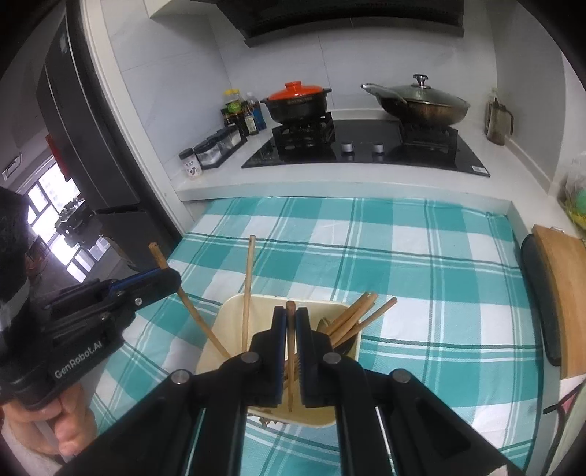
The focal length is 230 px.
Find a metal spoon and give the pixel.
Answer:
(324, 324)

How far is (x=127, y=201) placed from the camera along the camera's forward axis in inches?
30.52

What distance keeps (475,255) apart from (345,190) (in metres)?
0.33

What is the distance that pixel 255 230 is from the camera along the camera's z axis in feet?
1.72

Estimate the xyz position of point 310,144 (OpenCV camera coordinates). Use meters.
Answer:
(0.068, -0.348, 0.656)

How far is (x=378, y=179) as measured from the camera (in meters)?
0.46

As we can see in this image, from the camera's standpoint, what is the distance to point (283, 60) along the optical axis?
70.8 cm

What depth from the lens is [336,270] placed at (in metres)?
0.40

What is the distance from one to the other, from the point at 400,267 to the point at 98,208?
150.4 centimetres

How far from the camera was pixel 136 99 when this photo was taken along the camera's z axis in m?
0.46

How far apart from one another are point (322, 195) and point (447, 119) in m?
0.43

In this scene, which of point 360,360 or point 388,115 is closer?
point 360,360

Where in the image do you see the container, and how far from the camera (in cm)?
(227, 311), 25.2 cm

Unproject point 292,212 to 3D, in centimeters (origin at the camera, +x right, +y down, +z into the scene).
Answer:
(0.9, -9.8, 53.2)

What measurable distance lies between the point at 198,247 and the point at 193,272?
3.26 inches

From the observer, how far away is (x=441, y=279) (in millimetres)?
322

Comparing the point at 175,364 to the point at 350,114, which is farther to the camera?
the point at 350,114

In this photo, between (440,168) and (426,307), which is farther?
(440,168)

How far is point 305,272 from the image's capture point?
40.7 centimetres
